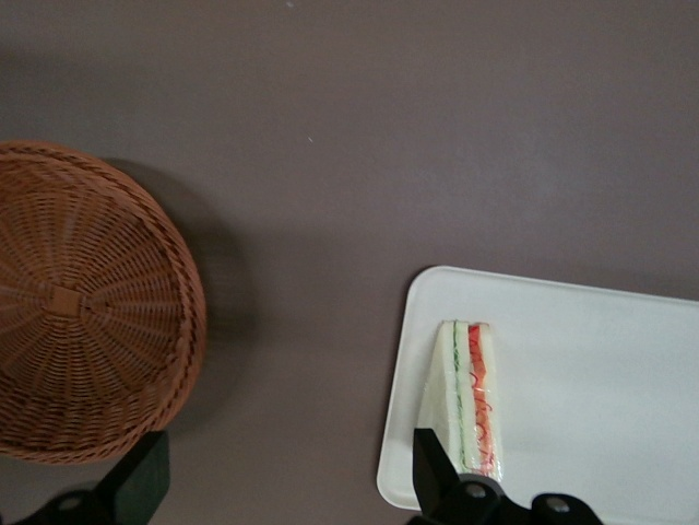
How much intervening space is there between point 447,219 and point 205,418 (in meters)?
0.322

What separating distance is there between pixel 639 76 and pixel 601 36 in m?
0.052

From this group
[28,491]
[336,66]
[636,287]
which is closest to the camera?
[336,66]

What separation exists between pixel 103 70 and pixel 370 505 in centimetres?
51.3

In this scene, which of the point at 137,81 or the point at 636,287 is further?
the point at 636,287

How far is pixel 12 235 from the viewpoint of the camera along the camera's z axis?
0.399 metres

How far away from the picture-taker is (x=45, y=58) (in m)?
0.389

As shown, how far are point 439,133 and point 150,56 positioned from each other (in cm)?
27.8

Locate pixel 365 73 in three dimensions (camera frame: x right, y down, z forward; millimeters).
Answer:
(12, -180, 392)

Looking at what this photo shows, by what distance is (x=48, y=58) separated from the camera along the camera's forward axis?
389 millimetres

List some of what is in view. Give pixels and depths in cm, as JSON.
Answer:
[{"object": "tray", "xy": [611, 373], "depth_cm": 43.5}, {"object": "sandwich", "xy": [470, 399], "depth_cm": 37.7}, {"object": "basket", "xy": [82, 301], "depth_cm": 40.7}]

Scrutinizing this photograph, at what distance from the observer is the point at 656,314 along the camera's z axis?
1.399 ft

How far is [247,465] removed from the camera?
45.2cm

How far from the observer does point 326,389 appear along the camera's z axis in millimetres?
440

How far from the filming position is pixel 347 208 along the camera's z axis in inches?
16.19

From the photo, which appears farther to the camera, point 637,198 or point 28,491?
point 28,491

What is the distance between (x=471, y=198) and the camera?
1.346 ft

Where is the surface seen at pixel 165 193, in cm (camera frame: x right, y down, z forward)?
(-18.0, -7.2, 40.7)
